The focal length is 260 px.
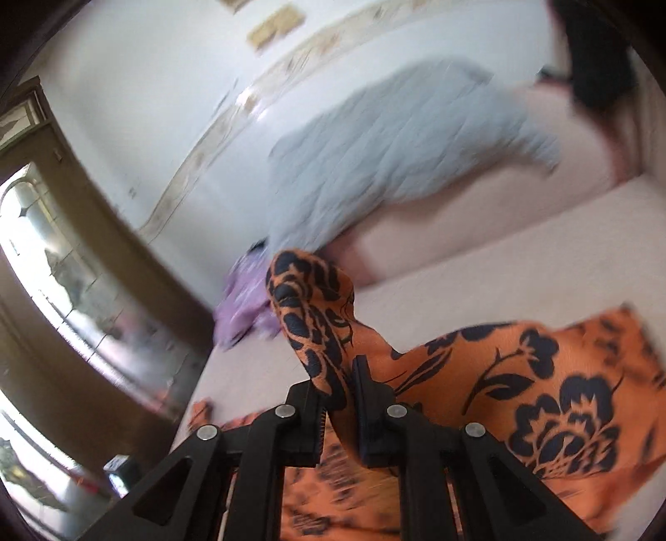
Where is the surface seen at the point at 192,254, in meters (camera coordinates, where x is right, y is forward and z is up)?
(-0.688, 1.065, 0.181)

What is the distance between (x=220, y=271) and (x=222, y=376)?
0.611m

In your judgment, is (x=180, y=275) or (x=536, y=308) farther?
(x=180, y=275)

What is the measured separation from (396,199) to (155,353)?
1.085 metres

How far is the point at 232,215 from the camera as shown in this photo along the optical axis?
0.891 meters

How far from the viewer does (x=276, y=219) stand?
1.710 feet

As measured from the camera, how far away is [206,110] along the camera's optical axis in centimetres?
60.4

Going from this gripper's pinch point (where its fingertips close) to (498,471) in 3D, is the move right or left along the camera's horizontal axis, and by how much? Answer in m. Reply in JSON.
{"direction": "right", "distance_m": 0.043}

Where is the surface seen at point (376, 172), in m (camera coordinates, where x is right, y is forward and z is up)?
(0.063, 0.389, 0.200)

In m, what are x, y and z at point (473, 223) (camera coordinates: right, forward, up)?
(0.258, 0.429, 0.133)

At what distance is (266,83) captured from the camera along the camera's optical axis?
1.769 feet

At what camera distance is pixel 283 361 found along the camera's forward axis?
537mm

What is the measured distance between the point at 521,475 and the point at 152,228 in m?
1.377

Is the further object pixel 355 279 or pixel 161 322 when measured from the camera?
pixel 161 322

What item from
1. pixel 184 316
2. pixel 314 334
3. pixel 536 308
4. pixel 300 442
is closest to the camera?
pixel 300 442

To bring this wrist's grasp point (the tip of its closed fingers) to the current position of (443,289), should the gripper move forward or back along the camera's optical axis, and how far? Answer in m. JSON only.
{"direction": "forward", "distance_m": 0.290}

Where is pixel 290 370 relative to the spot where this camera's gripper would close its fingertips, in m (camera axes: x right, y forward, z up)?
(-0.099, 0.375, -0.123)

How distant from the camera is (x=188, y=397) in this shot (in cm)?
92.9

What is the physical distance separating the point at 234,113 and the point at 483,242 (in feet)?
2.595

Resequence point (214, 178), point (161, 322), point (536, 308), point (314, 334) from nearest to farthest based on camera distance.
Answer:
point (314, 334), point (536, 308), point (214, 178), point (161, 322)

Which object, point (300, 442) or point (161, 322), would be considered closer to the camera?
point (300, 442)

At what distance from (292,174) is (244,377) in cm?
49.7

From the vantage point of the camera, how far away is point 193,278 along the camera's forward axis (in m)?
1.125

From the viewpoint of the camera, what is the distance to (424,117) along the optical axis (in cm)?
33.8

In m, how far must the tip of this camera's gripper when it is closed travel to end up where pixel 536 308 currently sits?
0.311

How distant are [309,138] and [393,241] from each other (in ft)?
1.062

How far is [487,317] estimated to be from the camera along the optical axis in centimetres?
32.3
